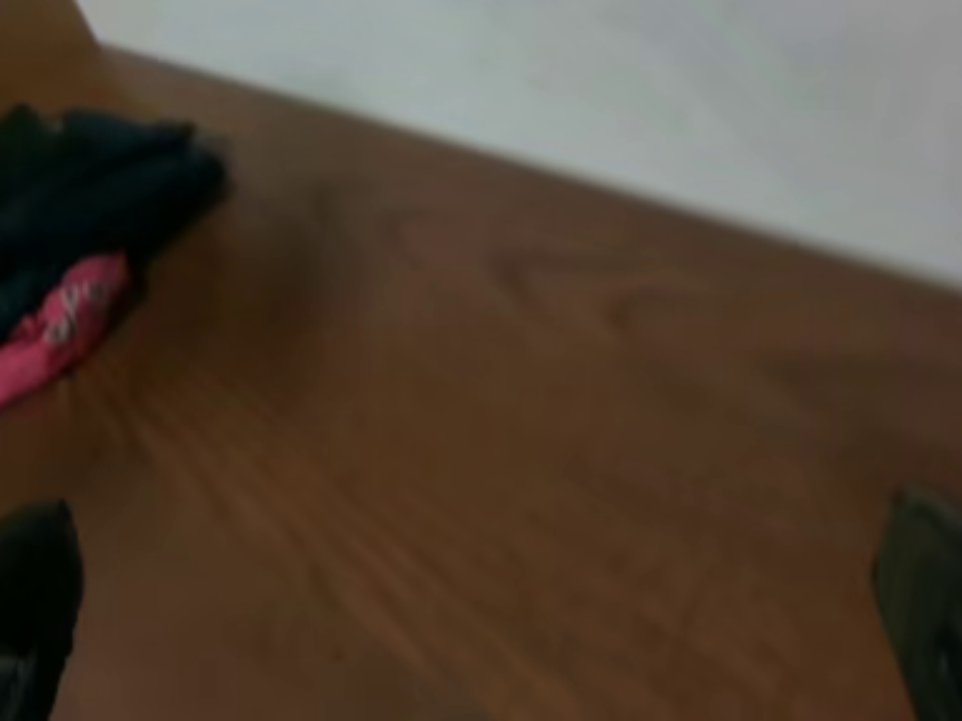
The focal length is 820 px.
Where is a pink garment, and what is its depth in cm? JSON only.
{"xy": [58, 334], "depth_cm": 57.1}
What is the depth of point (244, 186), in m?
0.713
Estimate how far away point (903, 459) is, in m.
0.412
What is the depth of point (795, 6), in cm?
43.6
